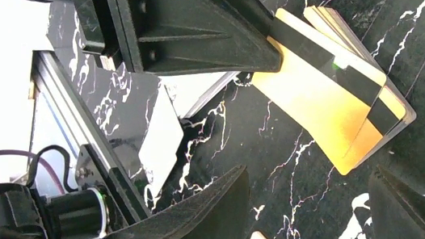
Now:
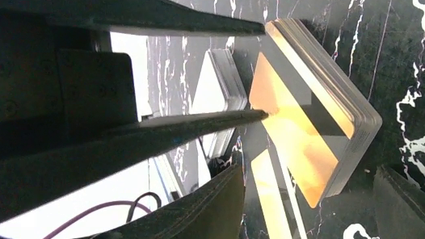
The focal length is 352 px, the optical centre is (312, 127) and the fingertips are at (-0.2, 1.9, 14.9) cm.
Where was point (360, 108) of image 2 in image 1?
[404, 105]
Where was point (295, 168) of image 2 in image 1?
[326, 143]
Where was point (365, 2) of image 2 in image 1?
[419, 18]
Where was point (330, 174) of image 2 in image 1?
[367, 152]
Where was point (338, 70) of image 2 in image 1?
[378, 67]
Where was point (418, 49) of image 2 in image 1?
out of view
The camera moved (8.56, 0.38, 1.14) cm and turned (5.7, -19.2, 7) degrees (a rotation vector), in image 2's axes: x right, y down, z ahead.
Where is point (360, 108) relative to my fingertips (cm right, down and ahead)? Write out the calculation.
Match in image 1: (404, 105)
Lens distortion: small
Without the rotation = (404, 105) rotated by (-5.7, 19.2, -7) degrees = (545, 119)
Parallax in x = 545 − 360 = 185 px
Pixels from centre = 545 − 312 = 233 px
Depth = (focal length × move right − pixels from centre × move ahead) / parallax = (352 × 8.56 − 233 × 1.14) / 185 = (3013.12 − 265.62) / 185 = 2747.5 / 185 = 14.9 cm
Right of the camera = (x − centre x) × depth / focal length = (360 − 312) × 14.9 / 352 = 2.0 cm
Down from the camera = (y − centre y) × depth / focal length = (108 − 127) × 14.9 / 352 = -0.8 cm
From the fingertips = (right, down, depth) − fingertips = (2.0, -0.8, 14.9) − (-0.2, 1.9, 14.9) = (2.2, -2.7, 0.0) cm
Is that point where the fingertips would close? no
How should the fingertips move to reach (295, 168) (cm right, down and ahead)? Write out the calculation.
Match in image 1: (326, 143)
Lens distortion: small
Without the rotation = (326, 143) rotated by (-5.7, 19.2, -7) degrees = (455, 171)
Parallax in x = 455 − 295 = 160 px
Pixels from centre = 455 − 312 = 143 px
Depth = (focal length × move right − pixels from centre × move ahead) / parallax = (352 × 8.56 − 143 × 1.14) / 160 = (3013.12 − 163.02) / 160 = 2850.1 / 160 = 17.8 cm
Right of the camera = (x − centre x) × depth / focal length = (295 − 312) × 17.8 / 352 = -0.9 cm
Down from the camera = (y − centre y) × depth / focal length = (168 − 127) × 17.8 / 352 = 2.1 cm
From the fingertips = (right, down, depth) − fingertips = (-0.9, 2.1, 17.8) − (-0.2, 1.9, 14.9) = (-0.7, 0.2, 2.9) cm
Is that point where the fingertips would close? no
